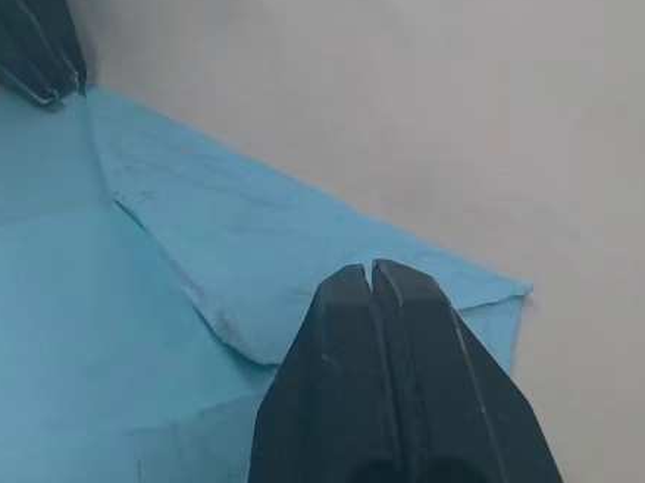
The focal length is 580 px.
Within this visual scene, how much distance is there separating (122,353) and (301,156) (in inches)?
2.14

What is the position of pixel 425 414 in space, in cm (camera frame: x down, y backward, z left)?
(1.8, -6.2, -1.1)

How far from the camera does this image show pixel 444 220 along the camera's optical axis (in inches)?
4.77

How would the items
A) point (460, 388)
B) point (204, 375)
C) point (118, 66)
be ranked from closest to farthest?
point (460, 388) < point (204, 375) < point (118, 66)

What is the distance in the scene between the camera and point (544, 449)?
61mm

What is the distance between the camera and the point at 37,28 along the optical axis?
10.0cm

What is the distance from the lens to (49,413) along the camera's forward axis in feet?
0.288

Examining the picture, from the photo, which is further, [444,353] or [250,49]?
[250,49]

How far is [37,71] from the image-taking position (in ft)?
0.344

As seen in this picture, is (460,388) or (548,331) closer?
(460,388)

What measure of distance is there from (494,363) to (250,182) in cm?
5.9

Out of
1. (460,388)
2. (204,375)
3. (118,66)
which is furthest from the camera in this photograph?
(118,66)

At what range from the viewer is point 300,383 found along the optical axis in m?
0.066

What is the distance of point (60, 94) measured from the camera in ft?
0.361

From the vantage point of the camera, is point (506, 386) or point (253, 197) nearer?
point (506, 386)

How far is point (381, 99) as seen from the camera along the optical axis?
133mm

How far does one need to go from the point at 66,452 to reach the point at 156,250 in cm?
3.4

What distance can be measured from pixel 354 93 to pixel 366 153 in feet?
0.055

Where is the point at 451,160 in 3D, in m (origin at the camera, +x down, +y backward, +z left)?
(-0.018, -0.128, -0.029)

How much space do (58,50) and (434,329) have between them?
0.086 metres

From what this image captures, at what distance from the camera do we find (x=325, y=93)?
0.431 ft

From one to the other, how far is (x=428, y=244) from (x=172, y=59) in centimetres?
7.0

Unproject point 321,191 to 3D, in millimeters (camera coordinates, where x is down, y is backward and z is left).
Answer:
(-10, -114, 0)
